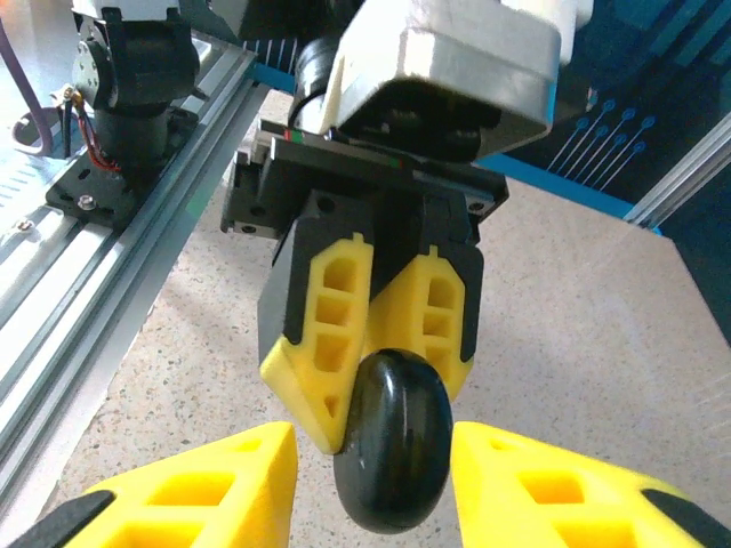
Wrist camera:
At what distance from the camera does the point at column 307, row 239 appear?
0.132m
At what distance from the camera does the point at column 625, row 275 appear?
0.640m
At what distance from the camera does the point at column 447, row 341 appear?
0.146m
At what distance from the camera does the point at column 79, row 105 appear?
0.389m
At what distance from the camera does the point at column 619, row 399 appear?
0.477m
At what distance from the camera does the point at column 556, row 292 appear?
0.559m
